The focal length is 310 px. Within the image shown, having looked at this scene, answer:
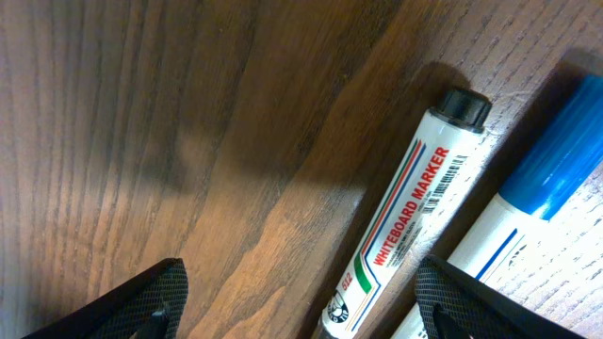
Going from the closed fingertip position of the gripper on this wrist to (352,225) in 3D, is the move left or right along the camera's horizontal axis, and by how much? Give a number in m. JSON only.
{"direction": "right", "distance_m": 0.021}

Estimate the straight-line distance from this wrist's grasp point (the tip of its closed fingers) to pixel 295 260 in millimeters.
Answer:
34

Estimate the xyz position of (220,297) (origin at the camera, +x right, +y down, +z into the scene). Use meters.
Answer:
(-0.038, 0.062, 0.147)

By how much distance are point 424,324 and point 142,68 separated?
0.402 ft

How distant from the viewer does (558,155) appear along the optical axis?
3.20 inches

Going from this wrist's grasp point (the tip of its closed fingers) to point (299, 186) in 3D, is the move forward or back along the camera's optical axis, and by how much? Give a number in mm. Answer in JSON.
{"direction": "forward", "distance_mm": 19}

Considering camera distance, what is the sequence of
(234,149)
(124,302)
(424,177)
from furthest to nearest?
1. (234,149)
2. (424,177)
3. (124,302)

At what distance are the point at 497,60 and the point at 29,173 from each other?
18.8 centimetres

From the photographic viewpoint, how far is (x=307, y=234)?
0.401 ft

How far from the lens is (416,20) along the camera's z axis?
3.37 inches

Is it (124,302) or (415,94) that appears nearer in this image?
(124,302)

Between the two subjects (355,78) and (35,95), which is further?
(35,95)

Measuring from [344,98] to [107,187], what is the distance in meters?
0.11

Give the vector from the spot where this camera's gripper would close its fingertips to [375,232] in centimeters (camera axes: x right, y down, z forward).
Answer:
(2.6, -1.4, 0.6)

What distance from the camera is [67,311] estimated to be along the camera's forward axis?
0.18 meters

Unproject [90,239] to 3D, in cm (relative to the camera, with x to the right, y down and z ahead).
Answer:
(-10.1, 3.5, 14.7)

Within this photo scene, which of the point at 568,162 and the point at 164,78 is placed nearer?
the point at 568,162

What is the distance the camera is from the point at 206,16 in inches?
3.74

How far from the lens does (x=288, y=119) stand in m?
0.10

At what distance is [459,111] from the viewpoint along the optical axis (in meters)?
0.08

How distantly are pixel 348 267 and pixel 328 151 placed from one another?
4.5 centimetres

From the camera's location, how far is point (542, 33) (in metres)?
0.08

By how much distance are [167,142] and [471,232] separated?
0.369 feet

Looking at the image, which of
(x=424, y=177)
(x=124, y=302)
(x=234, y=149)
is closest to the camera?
(x=124, y=302)

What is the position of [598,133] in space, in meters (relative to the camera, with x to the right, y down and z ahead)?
(0.076, -0.009, 0.076)

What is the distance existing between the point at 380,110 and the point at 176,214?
93 mm

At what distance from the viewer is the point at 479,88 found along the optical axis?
0.09m
